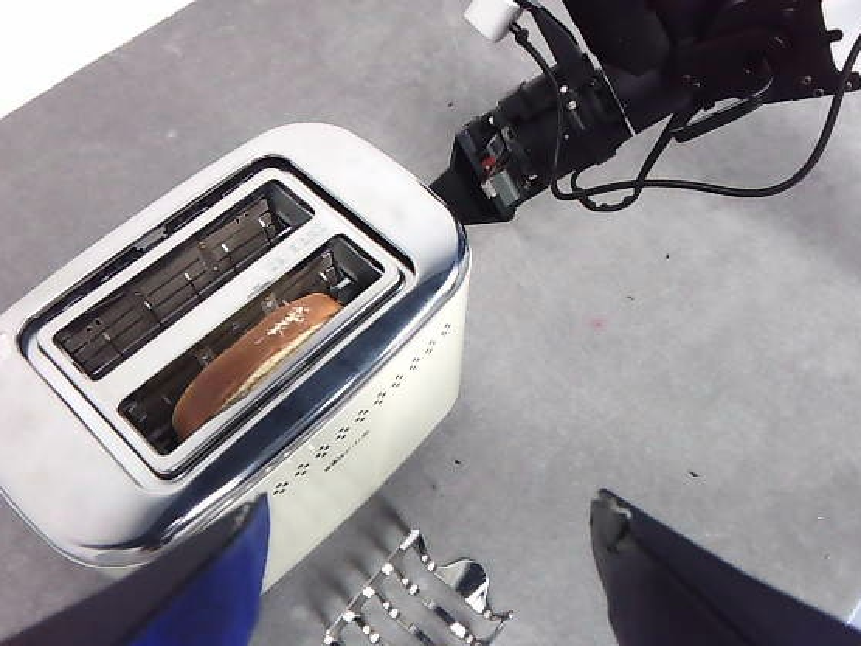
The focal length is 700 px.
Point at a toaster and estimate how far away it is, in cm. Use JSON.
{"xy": [70, 384], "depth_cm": 33.0}
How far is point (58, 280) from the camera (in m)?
0.360
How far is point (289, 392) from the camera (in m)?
0.327
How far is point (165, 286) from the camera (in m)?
0.380
